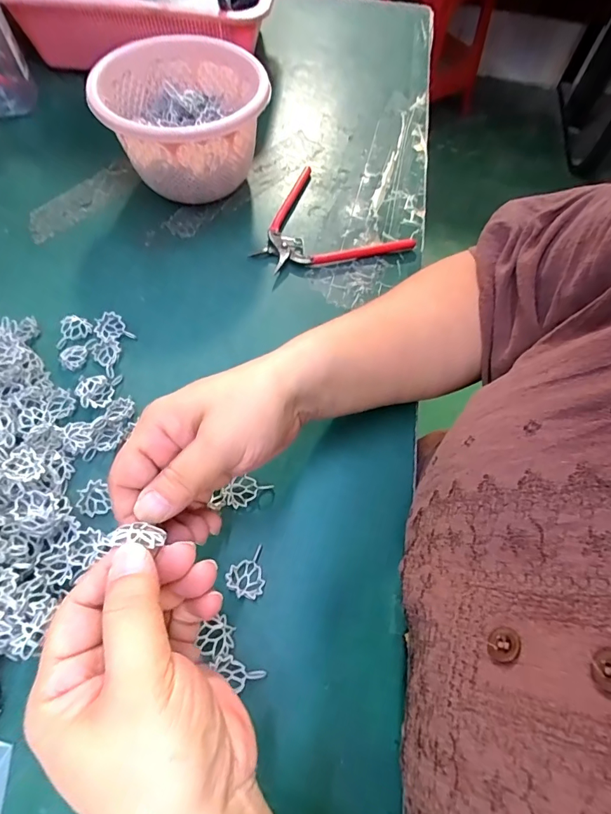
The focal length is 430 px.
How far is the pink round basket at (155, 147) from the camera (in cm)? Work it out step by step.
Opposite edges: (85, 96), (271, 96)
Real size across the line of sight ≈ 17.2 cm
Apparent size = 271 − 85 = 186 px
Depth = focal length × real size ÷ apparent size = 430 × 17.2 ÷ 186 = 39.8 cm
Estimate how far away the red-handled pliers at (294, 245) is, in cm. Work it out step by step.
Opposite edges: (301, 172), (413, 249)
Real size across the line of sight ≈ 12.9 cm
Apparent size = √((413 − 301)² + (249 − 172)²) = 136 px
Depth = focal length × real size ÷ apparent size = 430 × 12.9 ÷ 136 = 40.8 cm
